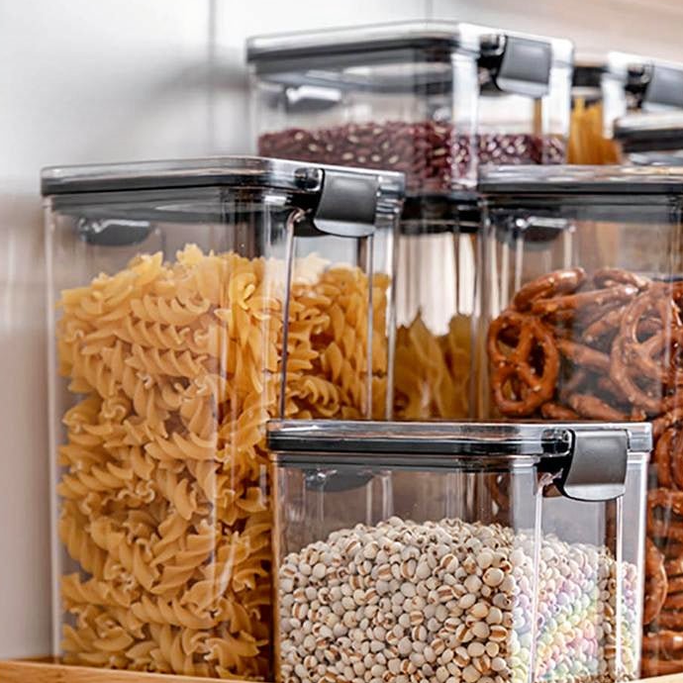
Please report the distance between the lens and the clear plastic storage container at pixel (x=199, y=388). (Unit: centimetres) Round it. 115
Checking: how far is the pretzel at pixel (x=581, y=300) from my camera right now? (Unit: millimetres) 1170
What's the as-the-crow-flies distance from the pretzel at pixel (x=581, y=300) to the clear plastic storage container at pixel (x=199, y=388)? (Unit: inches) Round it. 6
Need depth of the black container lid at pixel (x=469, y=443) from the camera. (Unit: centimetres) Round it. 109
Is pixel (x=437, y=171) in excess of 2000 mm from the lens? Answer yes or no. No
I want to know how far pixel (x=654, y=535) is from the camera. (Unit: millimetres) 1170
